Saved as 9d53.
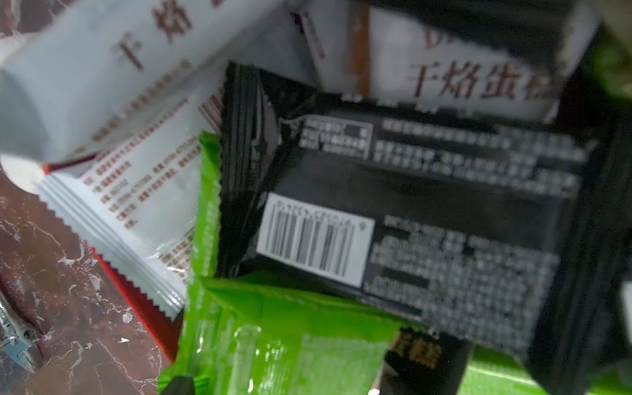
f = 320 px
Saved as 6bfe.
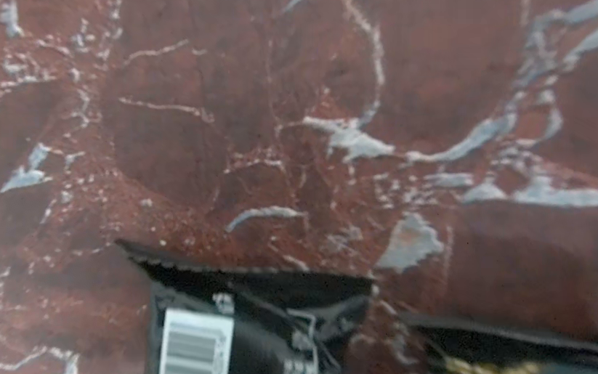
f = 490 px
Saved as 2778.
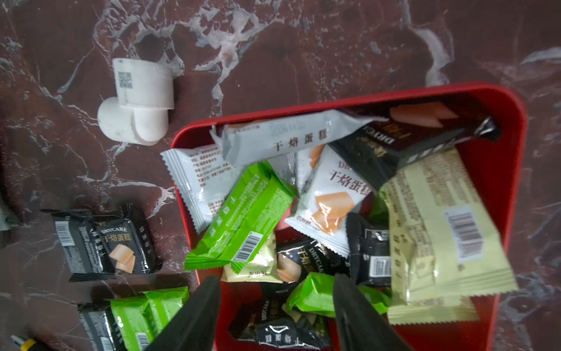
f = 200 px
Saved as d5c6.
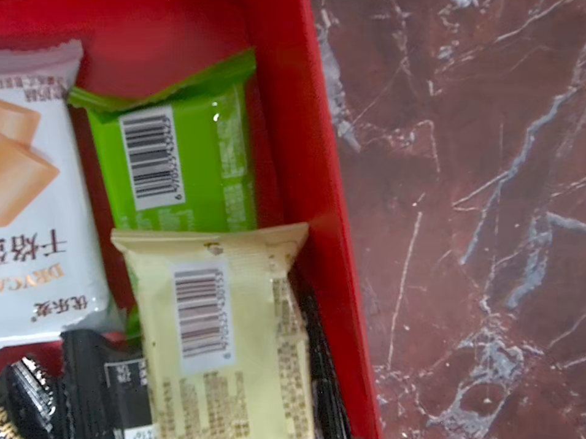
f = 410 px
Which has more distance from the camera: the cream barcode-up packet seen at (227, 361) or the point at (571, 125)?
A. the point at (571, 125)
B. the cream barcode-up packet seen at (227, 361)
A. the point at (571, 125)

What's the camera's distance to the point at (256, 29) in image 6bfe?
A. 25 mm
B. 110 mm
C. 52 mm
B. 110 mm

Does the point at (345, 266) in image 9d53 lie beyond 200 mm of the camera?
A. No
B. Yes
A. No

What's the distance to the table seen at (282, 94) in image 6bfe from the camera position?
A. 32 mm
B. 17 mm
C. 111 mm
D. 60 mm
C. 111 mm

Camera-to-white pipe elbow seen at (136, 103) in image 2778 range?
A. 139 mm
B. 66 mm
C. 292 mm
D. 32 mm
A. 139 mm

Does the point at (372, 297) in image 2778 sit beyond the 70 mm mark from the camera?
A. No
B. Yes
B. Yes

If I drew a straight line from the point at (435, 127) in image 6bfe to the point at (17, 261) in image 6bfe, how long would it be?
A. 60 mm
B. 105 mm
B. 105 mm

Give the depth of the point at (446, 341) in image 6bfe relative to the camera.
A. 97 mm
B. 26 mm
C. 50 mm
A. 97 mm

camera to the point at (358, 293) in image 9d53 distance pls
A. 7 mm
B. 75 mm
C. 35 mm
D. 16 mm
B. 75 mm

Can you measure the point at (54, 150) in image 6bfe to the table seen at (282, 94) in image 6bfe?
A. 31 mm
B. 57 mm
B. 57 mm

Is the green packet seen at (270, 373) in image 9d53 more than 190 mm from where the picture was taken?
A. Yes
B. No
B. No

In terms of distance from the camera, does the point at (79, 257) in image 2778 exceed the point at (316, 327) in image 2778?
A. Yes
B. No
A. Yes

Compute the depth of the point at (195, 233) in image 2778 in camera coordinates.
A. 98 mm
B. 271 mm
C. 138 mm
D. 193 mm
C. 138 mm

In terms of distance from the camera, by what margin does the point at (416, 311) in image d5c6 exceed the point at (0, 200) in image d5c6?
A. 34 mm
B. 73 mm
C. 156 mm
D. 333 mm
B. 73 mm

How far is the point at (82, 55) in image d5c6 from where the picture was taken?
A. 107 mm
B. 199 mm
A. 107 mm

